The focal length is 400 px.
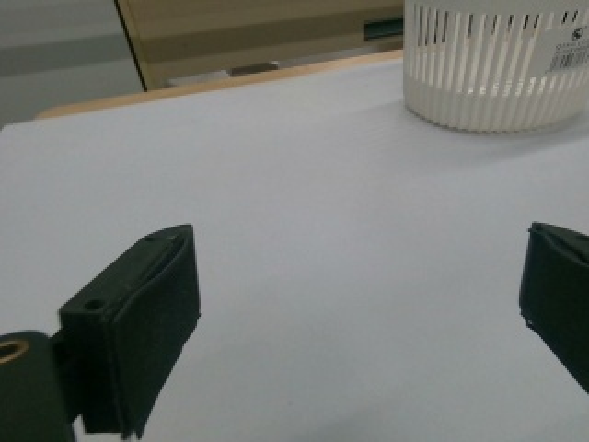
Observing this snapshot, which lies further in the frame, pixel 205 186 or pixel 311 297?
pixel 205 186

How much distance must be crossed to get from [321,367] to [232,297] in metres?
0.056

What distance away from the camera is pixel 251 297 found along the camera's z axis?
18.7 centimetres

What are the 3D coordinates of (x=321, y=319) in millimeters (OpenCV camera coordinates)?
(12, 43, 173)

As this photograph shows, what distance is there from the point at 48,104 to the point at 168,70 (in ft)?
1.252

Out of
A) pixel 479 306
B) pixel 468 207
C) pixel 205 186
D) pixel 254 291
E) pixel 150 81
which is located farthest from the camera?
pixel 150 81

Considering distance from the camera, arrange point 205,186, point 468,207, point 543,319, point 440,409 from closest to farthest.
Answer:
point 543,319
point 440,409
point 468,207
point 205,186

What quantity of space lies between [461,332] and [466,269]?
38 mm

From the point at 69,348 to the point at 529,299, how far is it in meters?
0.097

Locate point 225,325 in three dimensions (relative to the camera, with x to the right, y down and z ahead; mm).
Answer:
(-30, 45, 176)

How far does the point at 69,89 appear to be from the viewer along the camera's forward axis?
1.286 metres

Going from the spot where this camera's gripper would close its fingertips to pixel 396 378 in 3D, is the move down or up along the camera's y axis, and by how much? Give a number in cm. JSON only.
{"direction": "down", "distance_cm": 5.2}

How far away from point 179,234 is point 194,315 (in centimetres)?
2.0

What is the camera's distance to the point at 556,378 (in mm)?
140

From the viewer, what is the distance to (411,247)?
0.202 meters

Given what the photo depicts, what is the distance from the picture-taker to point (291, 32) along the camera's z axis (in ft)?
4.593

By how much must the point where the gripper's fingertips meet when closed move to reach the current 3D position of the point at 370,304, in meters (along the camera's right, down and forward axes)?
(0.018, 0.030, 0.064)

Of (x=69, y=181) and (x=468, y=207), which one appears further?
(x=69, y=181)

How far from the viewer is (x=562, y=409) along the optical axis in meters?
0.132

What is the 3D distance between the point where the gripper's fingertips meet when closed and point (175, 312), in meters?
0.050

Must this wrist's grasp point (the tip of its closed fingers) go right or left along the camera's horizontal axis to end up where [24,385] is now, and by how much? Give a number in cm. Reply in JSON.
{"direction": "left", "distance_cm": 5.3}

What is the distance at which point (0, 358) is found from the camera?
6.5 cm

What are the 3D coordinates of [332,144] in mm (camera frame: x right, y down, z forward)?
(29, -57, 298)

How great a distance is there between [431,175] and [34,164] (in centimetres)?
29.2

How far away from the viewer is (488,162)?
10.19 inches

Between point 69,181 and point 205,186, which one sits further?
point 69,181

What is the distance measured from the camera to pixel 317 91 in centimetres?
38.4
